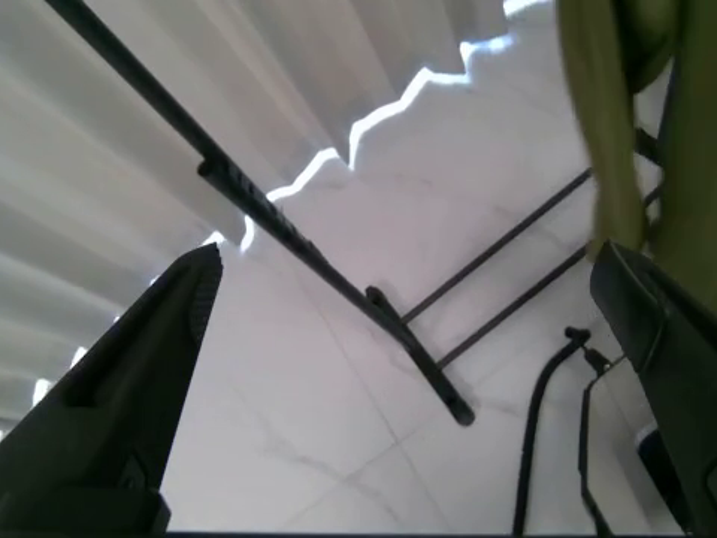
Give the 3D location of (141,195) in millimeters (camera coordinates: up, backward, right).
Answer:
(193, -1265, -564)

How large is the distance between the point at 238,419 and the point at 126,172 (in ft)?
2.20

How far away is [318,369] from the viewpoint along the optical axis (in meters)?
1.20

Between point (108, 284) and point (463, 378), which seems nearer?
point (463, 378)

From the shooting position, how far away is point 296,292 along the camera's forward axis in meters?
1.33

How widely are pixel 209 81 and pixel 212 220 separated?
396 millimetres

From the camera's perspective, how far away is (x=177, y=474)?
1230mm

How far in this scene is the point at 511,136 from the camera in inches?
50.23

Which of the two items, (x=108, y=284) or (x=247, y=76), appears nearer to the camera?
(x=247, y=76)

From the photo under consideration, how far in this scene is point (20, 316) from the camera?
1277 millimetres

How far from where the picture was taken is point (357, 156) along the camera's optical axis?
144.4cm

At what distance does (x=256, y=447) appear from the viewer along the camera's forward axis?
3.865ft

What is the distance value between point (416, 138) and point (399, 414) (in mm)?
772

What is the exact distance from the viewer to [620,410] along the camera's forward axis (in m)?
0.70

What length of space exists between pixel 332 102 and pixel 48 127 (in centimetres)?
69.5

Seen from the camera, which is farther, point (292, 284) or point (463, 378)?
point (292, 284)

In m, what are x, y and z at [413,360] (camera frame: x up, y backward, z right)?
(-0.206, -1.091, 0.123)

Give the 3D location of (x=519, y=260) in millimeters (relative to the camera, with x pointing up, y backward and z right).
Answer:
(20, -1122, 373)

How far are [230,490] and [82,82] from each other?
0.97m

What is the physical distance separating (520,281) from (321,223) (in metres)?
0.58

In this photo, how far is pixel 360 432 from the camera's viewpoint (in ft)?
3.58

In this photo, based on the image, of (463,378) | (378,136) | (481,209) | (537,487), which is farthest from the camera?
(378,136)

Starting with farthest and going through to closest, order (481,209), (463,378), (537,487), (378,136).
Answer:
(378,136), (481,209), (463,378), (537,487)
